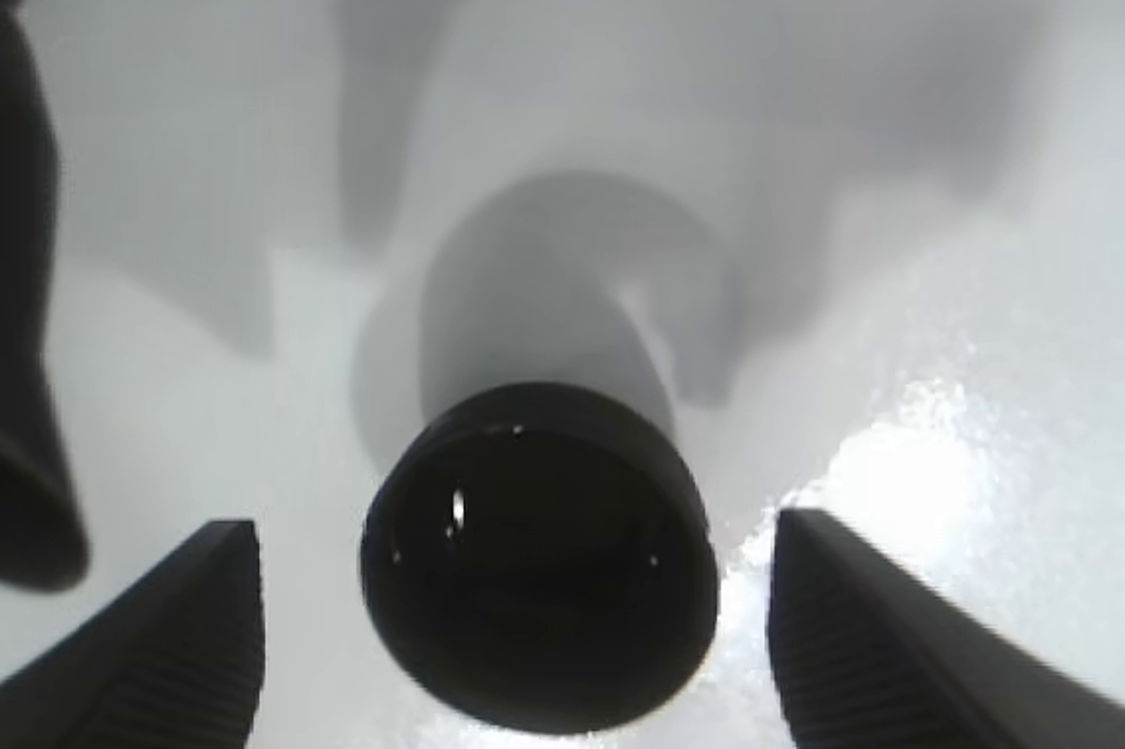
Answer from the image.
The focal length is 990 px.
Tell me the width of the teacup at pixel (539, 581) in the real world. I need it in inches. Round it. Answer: Around 2 inches, I'd say.
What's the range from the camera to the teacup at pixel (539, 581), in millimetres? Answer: Estimated at 173 millimetres.
